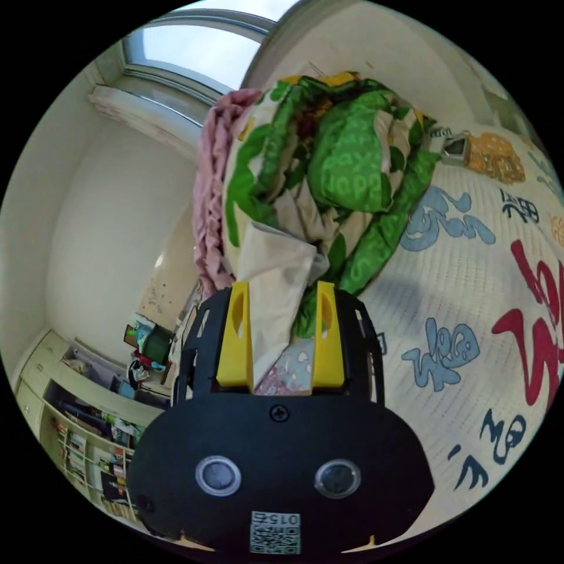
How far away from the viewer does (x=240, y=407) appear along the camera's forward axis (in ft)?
0.149

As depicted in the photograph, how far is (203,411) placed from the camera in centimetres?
4.3

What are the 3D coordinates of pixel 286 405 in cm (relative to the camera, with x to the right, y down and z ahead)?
(0.1, 3.9, 4.7)

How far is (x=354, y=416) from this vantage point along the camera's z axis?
42mm

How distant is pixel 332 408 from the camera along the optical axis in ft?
0.147

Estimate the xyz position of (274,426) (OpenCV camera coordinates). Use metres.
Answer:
(-0.003, 0.043, 0.041)

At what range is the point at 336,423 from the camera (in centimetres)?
4.1

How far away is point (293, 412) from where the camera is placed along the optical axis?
4.5 centimetres

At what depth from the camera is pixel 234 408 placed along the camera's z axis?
0.045 metres

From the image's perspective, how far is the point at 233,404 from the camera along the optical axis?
4.6 centimetres

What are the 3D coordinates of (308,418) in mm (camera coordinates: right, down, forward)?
(8, 42, 43)

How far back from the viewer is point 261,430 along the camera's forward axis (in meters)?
0.040
